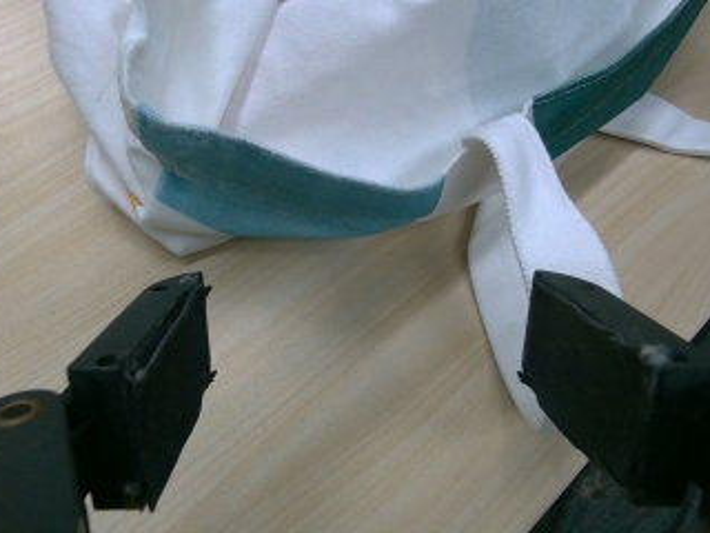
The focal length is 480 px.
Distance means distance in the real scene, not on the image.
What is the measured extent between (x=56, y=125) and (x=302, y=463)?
18.0 centimetres

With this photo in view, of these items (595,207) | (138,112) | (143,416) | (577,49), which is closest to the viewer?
(143,416)

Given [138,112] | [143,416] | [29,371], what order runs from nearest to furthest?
1. [143,416]
2. [138,112]
3. [29,371]

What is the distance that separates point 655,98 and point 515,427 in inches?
6.86

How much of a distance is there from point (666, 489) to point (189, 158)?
130mm

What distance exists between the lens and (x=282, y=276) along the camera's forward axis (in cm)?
18.6

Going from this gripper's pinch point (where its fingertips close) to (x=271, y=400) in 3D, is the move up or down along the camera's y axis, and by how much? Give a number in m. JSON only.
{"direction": "down", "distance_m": 0.039}

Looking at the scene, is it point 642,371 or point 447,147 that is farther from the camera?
point 447,147

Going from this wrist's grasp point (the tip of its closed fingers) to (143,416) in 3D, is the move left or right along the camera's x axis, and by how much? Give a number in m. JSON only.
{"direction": "left", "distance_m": 0.034}

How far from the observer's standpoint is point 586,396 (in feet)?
0.269

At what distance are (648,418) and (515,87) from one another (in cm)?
14.7

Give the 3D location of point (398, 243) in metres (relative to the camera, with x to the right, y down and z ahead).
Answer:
(0.017, -0.010, 0.198)

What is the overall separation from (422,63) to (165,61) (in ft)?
0.294

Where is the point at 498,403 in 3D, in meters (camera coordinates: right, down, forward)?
(0.050, 0.048, 0.173)

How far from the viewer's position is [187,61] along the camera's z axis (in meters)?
0.165

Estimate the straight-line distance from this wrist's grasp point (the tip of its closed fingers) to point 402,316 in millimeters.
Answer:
72

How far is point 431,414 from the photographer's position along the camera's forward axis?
0.555ft

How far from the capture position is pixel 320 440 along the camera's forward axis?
6.36 inches

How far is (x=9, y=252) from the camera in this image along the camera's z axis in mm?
180

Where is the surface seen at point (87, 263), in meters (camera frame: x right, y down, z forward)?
(-0.104, -0.001, 0.181)

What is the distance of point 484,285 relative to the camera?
0.619 ft

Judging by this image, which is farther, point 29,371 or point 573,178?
point 573,178

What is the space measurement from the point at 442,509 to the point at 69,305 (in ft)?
0.491

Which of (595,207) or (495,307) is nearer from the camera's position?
(495,307)

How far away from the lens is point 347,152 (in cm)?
17.9

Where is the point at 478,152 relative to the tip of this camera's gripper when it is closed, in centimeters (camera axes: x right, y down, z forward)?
(3.2, -4.1, 3.1)

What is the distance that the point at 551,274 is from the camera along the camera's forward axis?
97 millimetres
